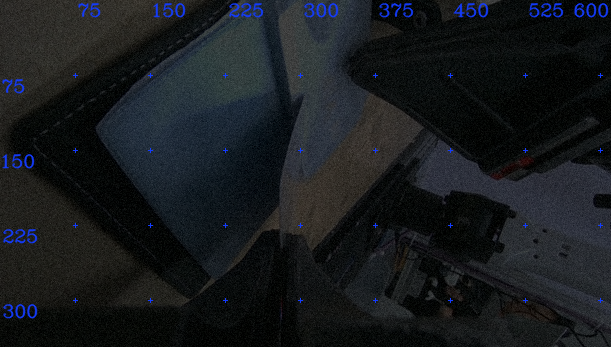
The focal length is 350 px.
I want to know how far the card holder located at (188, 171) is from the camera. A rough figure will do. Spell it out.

eleven centimetres

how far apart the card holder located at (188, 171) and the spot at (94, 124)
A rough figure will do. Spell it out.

three centimetres

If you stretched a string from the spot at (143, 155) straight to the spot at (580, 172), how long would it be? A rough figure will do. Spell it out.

seventy-six centimetres

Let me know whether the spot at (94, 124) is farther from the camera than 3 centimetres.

yes

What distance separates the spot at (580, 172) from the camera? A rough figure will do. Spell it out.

sixty-three centimetres

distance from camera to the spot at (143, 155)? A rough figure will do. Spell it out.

nine centimetres

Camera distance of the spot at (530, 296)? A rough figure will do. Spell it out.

seventy-four centimetres

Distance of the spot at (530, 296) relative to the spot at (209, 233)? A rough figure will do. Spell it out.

eighty-three centimetres

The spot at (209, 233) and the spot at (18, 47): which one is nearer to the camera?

the spot at (18, 47)

